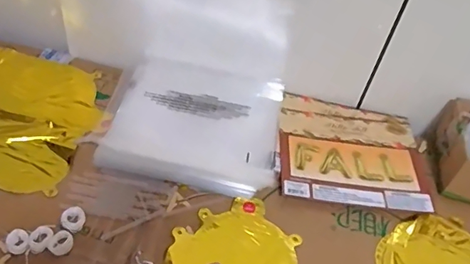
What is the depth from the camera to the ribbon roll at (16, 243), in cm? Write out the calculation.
Edges: (17, 228), (17, 254)
Physical span across the line of sight ≈ 2.8 cm
Apparent span = 254 − 228 = 26 px
Focal length ≈ 460 px
Distance = focal length × physical span / apparent span = 460 × 2.8 / 26 = 49.5 cm
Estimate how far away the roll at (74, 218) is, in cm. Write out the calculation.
Edges: (73, 206), (73, 233)
Physical span across the line of sight ≈ 3.0 cm
Apparent span = 233 − 206 = 27 px
Distance = focal length × physical span / apparent span = 460 × 3.0 / 27 = 51.1 cm
